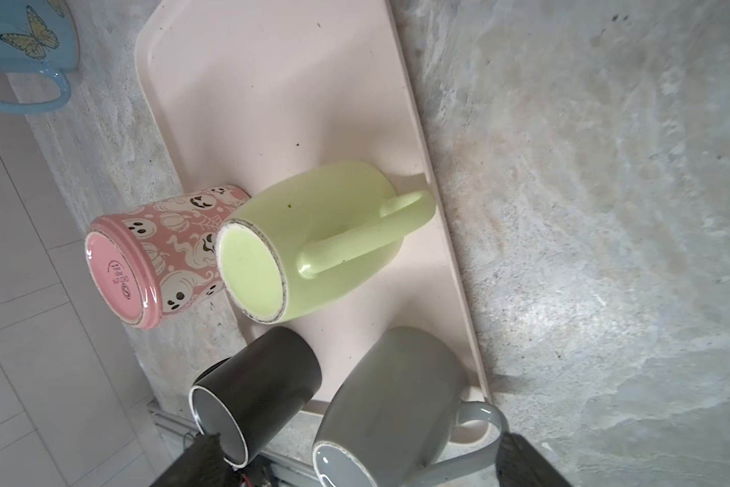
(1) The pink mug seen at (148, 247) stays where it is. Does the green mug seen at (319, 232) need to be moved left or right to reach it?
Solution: Left
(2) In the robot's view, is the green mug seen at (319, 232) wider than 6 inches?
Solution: No
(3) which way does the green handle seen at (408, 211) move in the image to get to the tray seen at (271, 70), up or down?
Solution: Up
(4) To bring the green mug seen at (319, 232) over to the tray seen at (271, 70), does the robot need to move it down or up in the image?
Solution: Up
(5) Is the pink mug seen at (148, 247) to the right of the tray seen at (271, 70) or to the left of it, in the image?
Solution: Left
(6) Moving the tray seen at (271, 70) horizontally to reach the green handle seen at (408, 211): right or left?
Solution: Right
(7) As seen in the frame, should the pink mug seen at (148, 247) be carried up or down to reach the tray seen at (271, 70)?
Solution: Up
